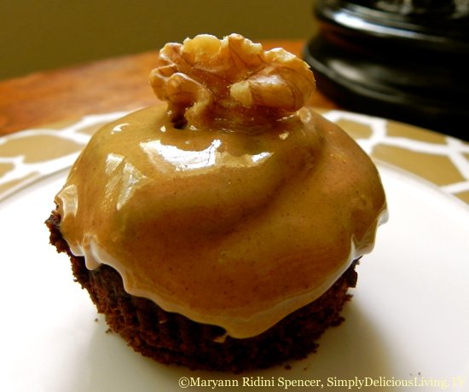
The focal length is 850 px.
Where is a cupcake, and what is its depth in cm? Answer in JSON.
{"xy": [220, 210], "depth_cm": 15.4}
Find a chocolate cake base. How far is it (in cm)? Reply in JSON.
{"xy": [194, 335], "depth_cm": 16.0}
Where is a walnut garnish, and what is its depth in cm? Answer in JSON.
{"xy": [230, 82], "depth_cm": 17.0}
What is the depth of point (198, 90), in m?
0.17
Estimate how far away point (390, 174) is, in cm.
22.0
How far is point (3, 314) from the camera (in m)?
0.17
